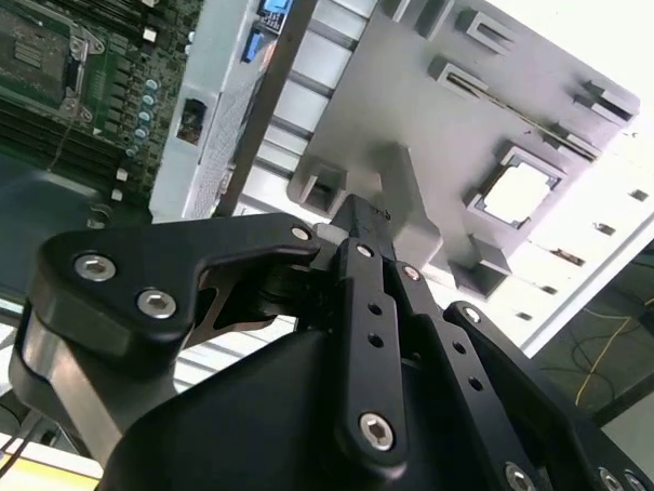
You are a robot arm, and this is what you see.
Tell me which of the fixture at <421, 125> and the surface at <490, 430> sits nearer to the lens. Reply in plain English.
Of the surface at <490, 430> and the fixture at <421, 125>, the one nearer the lens is the surface at <490, 430>.
